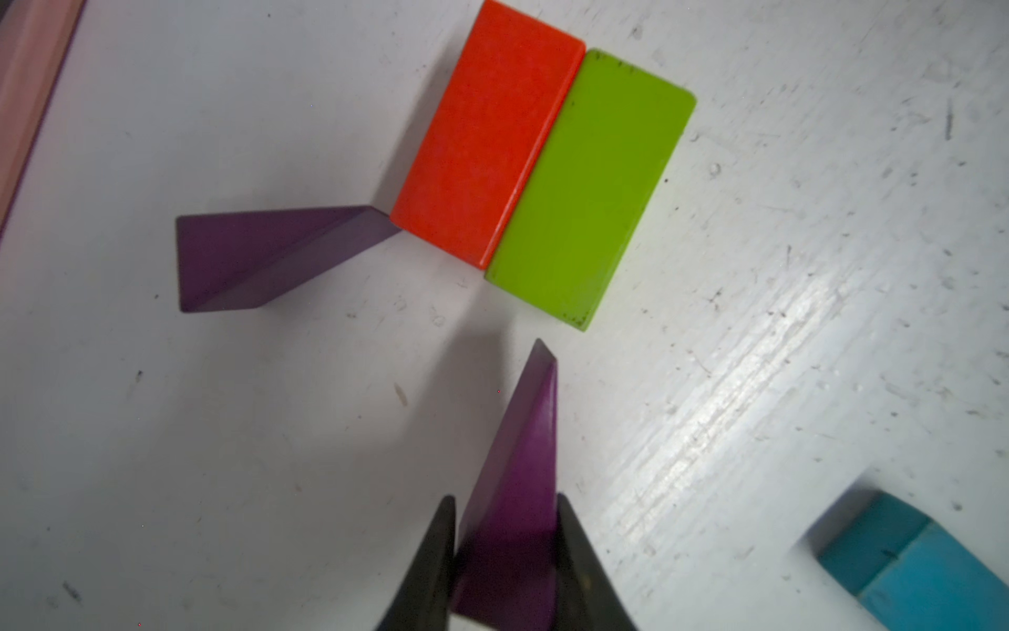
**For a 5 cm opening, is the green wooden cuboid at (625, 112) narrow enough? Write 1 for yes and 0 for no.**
1

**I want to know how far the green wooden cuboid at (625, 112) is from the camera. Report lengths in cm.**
9

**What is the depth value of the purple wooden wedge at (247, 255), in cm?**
10

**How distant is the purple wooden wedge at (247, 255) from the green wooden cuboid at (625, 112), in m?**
0.11

